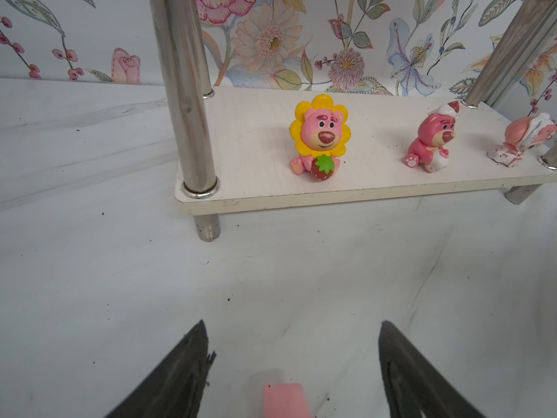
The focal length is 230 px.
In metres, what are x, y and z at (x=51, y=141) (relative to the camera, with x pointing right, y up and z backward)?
(-0.284, 0.079, -0.314)

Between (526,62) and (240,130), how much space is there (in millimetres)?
789

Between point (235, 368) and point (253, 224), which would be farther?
point (253, 224)

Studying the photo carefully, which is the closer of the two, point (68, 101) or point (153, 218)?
point (153, 218)

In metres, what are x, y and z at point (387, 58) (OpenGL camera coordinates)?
(0.263, 0.337, -0.535)

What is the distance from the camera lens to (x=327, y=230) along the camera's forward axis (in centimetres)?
27.4

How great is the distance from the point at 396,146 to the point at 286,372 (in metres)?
0.256

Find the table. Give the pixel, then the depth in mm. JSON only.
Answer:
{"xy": [108, 289], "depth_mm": 211}

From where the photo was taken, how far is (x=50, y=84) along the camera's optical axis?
1.293ft

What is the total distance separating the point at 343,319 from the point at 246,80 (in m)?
0.473

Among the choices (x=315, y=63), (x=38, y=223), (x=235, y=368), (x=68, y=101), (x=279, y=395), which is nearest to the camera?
(x=279, y=395)

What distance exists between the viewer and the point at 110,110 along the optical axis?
0.371 meters

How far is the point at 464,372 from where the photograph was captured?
195 millimetres

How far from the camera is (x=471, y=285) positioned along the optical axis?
0.812 ft

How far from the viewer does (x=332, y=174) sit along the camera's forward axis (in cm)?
22.7

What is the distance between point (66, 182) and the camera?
277mm

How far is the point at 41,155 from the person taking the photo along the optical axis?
0.297m

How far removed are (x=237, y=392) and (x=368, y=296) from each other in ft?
0.447
